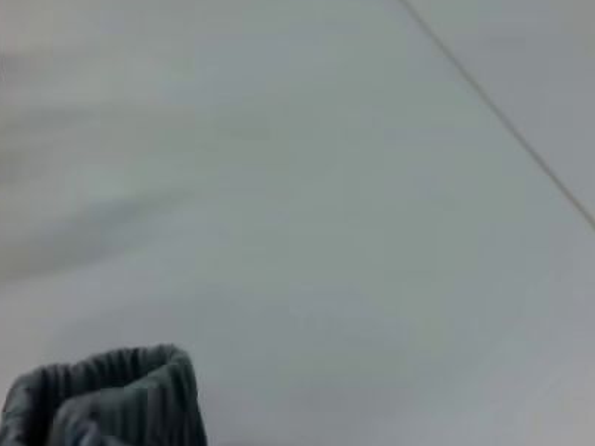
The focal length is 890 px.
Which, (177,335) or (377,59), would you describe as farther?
(377,59)

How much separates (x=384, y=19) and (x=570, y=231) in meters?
0.173

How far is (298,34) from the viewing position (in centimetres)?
51.0

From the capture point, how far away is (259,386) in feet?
1.186

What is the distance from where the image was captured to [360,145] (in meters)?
0.458

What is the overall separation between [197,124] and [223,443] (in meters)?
0.175

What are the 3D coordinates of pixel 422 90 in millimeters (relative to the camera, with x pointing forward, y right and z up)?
(491, 69, 73)

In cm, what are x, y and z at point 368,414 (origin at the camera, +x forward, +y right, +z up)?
(36.0, 2.8, -7.6)

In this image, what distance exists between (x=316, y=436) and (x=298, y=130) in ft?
0.557

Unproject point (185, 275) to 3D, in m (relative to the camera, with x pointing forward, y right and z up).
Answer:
(0.392, -0.049, -0.023)

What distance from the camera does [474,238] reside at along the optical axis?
0.427 metres

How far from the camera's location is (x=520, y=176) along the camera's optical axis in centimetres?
45.7

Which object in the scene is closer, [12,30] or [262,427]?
[262,427]

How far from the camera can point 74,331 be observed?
0.366m

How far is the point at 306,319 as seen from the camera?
38.5 centimetres

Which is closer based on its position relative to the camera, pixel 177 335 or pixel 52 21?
pixel 177 335

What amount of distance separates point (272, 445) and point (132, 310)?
8.3 centimetres

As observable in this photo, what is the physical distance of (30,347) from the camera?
0.359 metres

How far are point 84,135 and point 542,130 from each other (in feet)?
0.786

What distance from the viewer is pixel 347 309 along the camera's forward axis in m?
0.391

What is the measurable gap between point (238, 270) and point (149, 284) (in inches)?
1.55
